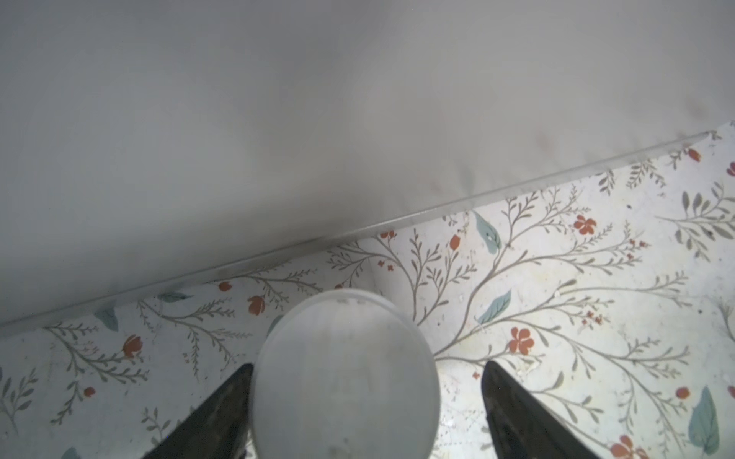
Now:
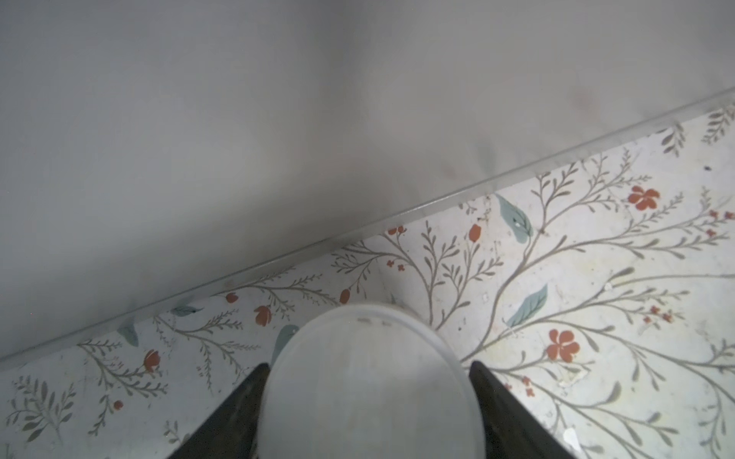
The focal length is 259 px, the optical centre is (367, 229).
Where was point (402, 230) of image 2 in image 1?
[393, 234]
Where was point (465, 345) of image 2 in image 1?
[442, 339]
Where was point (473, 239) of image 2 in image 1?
[453, 247]
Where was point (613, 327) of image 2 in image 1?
[560, 327]
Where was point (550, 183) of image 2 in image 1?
[516, 206]
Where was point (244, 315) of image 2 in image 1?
[236, 303]
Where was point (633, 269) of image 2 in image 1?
[575, 280]
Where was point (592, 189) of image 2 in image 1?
[548, 214]
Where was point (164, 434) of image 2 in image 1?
[142, 422]
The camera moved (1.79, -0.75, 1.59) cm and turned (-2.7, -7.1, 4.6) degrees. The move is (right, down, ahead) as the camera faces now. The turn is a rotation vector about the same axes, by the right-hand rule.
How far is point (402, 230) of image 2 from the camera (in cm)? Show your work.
In image 1: (393, 234)
Lens distortion: small
With the camera's turn undone = (393, 234) rotated by (2.7, 7.1, -4.6) degrees = (426, 218)
Parallax in x = 426 - 402 = 24 px
Pixels from centre = 426 - 367 = 59 px
Depth = (focal length * move right - pixels from centre * move ahead) / parallax = (259 * 1.79 - 59 * 1.59) / 24 = (463.61 - 93.81) / 24 = 369.8 / 24 = 15.4 cm
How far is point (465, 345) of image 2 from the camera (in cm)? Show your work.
In image 1: (442, 339)
Lens distortion: small, but non-square pixels can throw off triangulation
Estimated depth: about 14.0 cm
